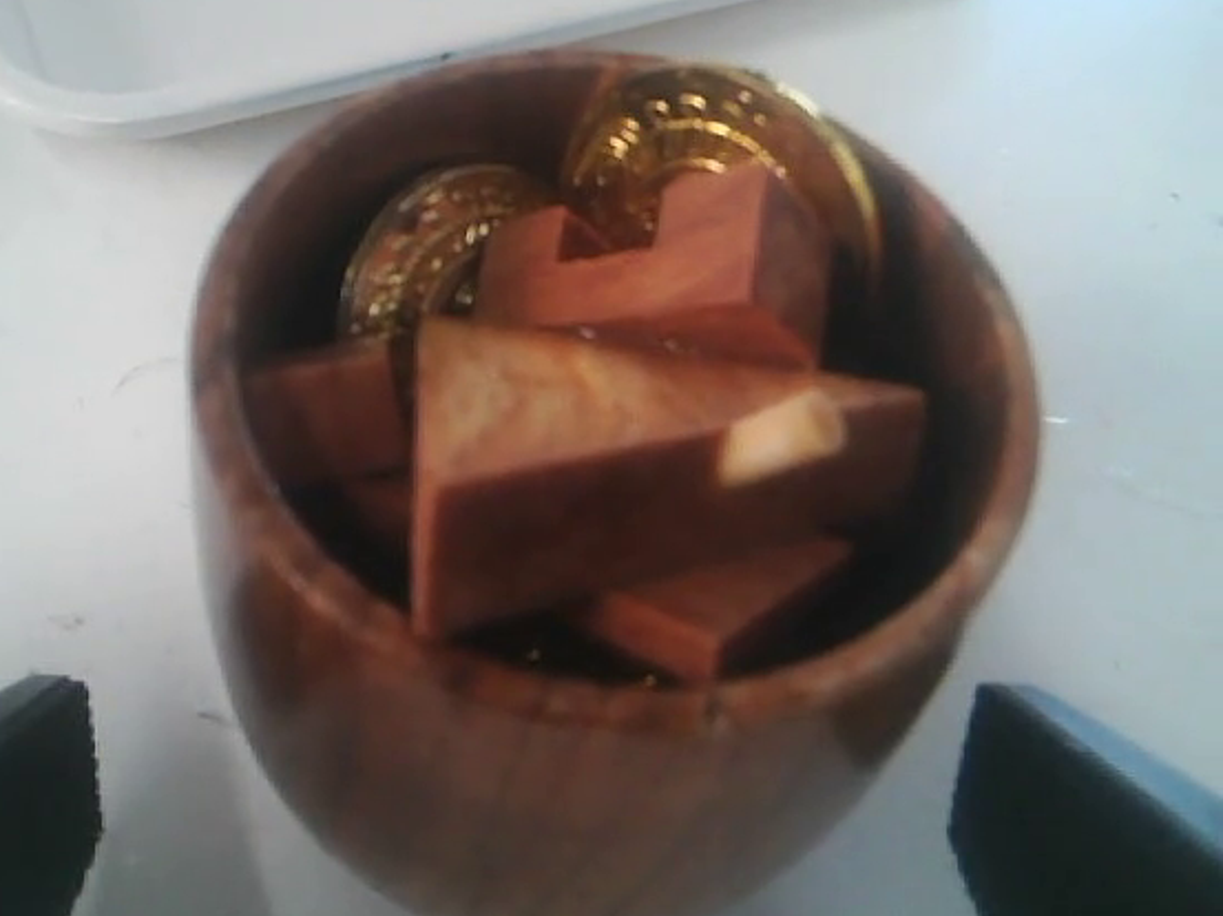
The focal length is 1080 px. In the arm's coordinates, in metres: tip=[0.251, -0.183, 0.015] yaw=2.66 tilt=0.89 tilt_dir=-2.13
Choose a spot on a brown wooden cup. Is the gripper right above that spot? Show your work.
Brown wooden cup: at (507, 797)
Spot straight below the gripper: (528, 739)
Error right in the picture ~ -0.006 m
Error up in the picture ~ -0.016 m
Picture right, in the arm's axes = (cos(yaw), sin(yaw)) = (cos(2.66), sin(2.66)) = (-0.886, 0.463)
Picture up, in the arm's axes = (-sin(yaw), cos(yaw)) = (-0.463, -0.886)
Move = error right * picture right + error up * picture up = -0.006 * (-0.886, 0.463) + (-0.016) * (-0.463, -0.886) = (0.013, 0.011) m
New position = tip + move = (0.251, -0.183) + (0.013, 0.011) = (0.264, -0.172) m
Distance to move = sqrt(0.013**2 + 0.011**2) = 0.017 m
Lined up (within 0.02 m)? 0.017 < 0.02, so yes
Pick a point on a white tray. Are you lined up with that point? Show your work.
White tray: at (85, 49)
Spot straight below the gripper: (528, 739)
Error right in the picture ~ -0.081 m
Error up in the picture ~ 0.135 m
Picture right, in the arm's axes = (cos(yaw), sin(yaw)) = (cos(2.66), sin(2.66)) = (-0.886, 0.463)
Picture up, in the arm's axes = (-sin(yaw), cos(yaw)) = (-0.463, -0.886)
Move = error right * picture right + error up * picture up = -0.081 * (-0.886, 0.463) + 0.135 * (-0.463, -0.886) = (0.009, -0.157) m
New position = tip + move = (0.251, -0.183) + (0.009, -0.157) = (0.260, -0.340) m
Distance to move = sqrt(0.009**2 + (-0.157)**2) = 0.157 m
Lined up (within 0.02 m)? 0.157 >= 0.02, so no
